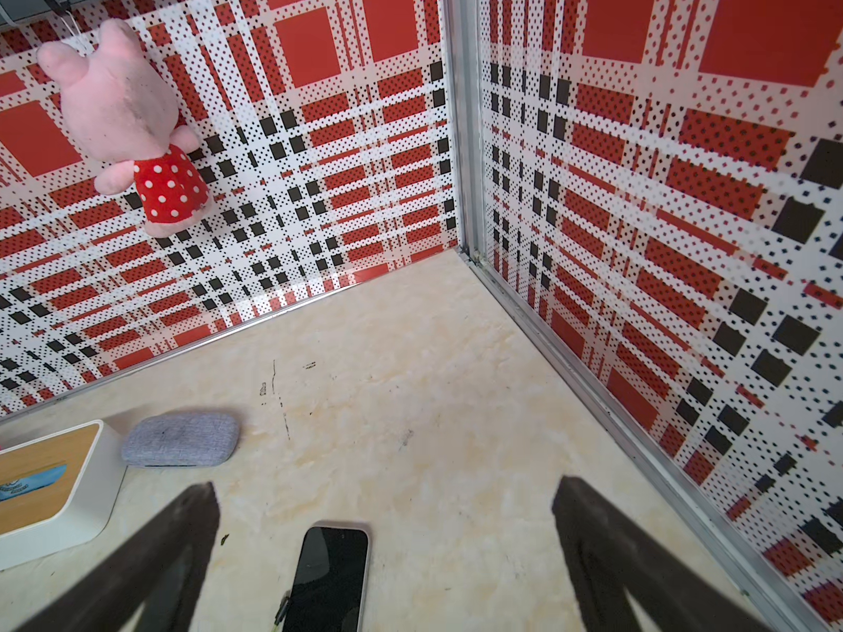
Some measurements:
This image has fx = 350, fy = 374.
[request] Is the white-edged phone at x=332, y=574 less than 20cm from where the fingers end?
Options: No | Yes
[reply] No
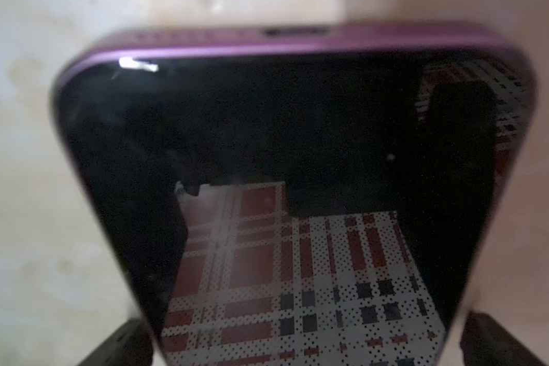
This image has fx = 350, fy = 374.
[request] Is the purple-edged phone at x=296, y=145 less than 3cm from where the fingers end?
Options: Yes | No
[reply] No
